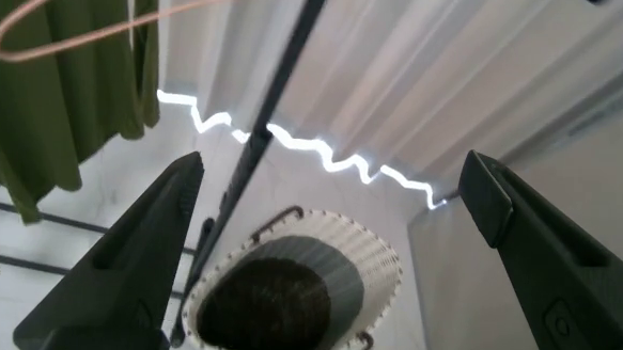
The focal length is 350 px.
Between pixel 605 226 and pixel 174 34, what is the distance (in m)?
1.470

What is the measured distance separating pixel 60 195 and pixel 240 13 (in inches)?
31.94

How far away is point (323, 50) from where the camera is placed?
1213 millimetres

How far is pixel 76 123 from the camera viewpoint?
24.42 inches

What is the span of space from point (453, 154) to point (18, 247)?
160.8 cm

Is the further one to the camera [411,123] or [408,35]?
[411,123]

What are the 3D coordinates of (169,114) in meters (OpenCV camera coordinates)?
(-0.578, -0.246, 1.392)

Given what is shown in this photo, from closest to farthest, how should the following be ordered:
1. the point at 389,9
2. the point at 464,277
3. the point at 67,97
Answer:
1. the point at 67,97
2. the point at 389,9
3. the point at 464,277

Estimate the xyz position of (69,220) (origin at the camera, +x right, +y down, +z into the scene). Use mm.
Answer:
(-741, 139, 1042)

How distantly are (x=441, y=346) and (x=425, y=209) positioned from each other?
62.6 centimetres

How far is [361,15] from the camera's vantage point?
1.098 meters

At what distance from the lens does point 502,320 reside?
1.142m

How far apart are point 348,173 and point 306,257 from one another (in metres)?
0.650

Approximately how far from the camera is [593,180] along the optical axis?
1048mm

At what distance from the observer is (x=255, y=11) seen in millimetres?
1082

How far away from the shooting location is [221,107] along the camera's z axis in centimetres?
142.2

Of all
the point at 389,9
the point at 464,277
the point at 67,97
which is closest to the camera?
the point at 67,97

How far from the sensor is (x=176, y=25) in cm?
115.9

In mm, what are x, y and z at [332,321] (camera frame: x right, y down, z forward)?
(63, 441, 1050)

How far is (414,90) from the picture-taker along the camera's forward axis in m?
1.288

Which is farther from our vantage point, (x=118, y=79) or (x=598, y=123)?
(x=598, y=123)

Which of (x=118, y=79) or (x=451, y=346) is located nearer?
(x=118, y=79)

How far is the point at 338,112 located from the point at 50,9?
3.650 feet
